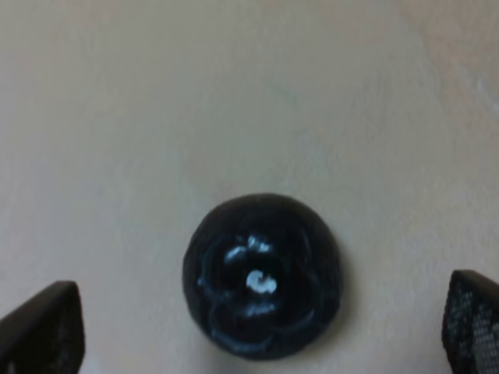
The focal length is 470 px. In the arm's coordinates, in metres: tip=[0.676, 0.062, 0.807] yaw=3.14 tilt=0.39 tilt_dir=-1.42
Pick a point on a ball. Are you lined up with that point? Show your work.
Ball: pixel (263, 276)
Going straight down, the gripper lands at: (268, 284)
Gap right in the picture ~ -0.002 m
Gap up in the picture ~ 0.002 m
Picture right, in the arm's axes = (cos(yaw), sin(yaw)) = (cos(3.14), sin(3.14)) = (-1.000, 0.002)
Picture up, in the arm's axes = (-sin(yaw), cos(yaw)) = (-0.002, -1.000)
Move = gap right * picture right + gap up * picture up = -0.002 * (-1.000, 0.002) + 0.002 * (-0.002, -1.000) = (0.002, -0.002) m
Target = tip + move = (0.676, 0.062) + (0.002, -0.002) = (0.678, 0.060) m
Length of the move = sqrt(0.002**2 + (-0.002)**2) = 0.003 m
Lined up (within 0.02 m)? 0.003 < 0.02, so yes
